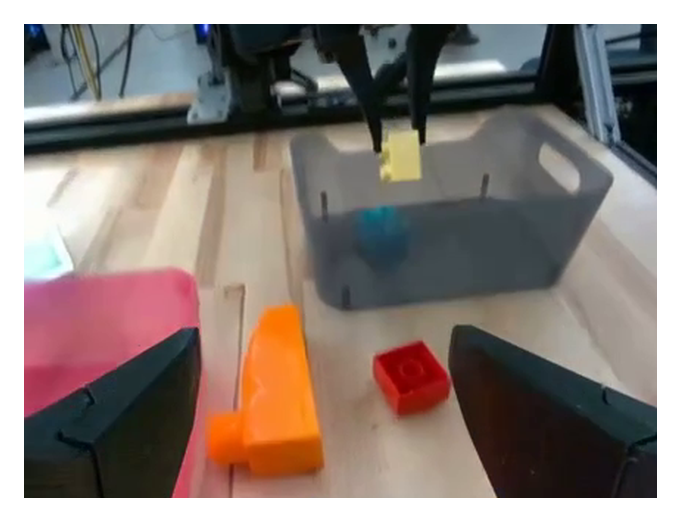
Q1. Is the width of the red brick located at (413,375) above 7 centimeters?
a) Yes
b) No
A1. b

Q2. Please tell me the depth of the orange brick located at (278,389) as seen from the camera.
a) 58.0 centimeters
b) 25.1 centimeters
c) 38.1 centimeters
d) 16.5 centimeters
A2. b

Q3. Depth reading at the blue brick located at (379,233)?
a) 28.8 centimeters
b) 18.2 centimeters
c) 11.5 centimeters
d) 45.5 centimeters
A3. a

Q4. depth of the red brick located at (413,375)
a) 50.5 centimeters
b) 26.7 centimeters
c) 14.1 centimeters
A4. b

